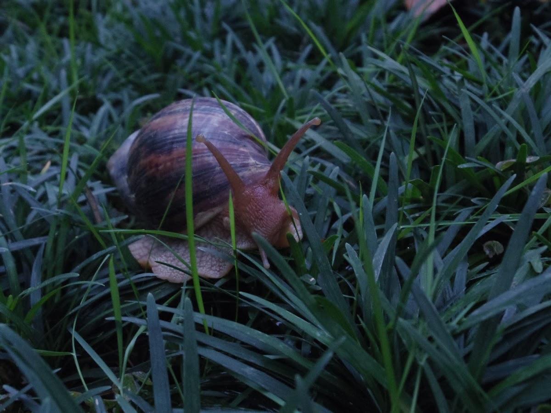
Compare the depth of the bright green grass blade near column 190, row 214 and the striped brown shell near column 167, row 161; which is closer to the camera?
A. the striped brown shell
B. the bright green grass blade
B
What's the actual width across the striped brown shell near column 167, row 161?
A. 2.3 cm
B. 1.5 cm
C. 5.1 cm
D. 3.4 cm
C
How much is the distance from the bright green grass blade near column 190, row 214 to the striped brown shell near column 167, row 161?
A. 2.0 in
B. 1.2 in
A
